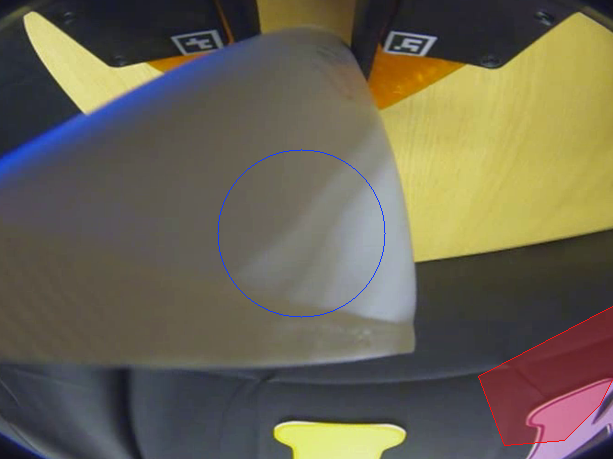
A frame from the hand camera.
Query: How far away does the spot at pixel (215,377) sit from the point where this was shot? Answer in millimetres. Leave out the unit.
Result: 334
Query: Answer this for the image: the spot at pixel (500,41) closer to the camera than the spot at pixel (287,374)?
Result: Yep
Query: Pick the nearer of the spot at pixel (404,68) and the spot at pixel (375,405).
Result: spot at pixel (404,68)
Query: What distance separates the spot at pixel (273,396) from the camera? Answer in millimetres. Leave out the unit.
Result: 303
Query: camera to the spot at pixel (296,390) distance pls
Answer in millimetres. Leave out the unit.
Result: 305
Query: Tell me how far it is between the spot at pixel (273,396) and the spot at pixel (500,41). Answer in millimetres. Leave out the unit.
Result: 424
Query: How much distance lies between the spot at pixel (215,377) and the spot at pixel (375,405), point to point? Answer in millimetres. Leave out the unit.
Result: 228
